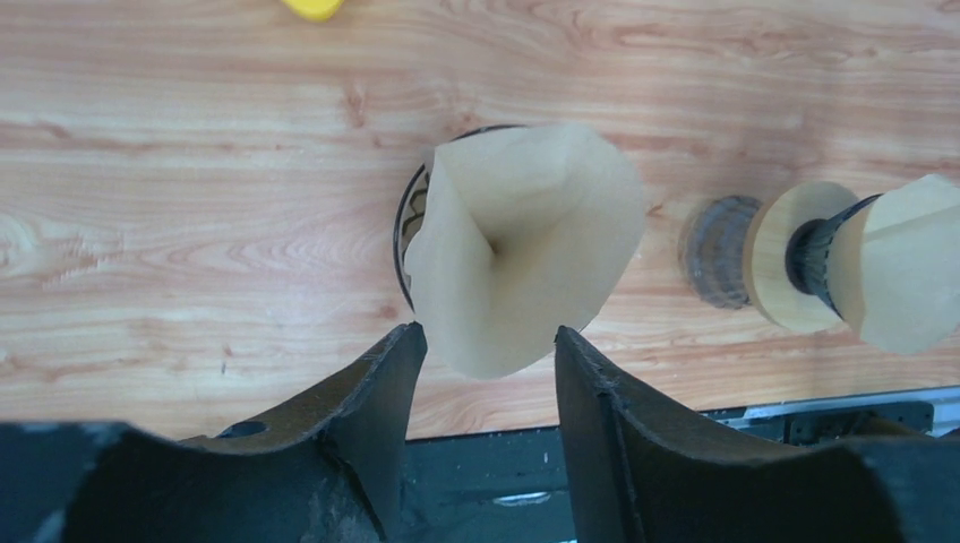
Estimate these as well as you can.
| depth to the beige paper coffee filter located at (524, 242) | 10.3 in |
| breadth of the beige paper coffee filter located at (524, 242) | 3.4 in |
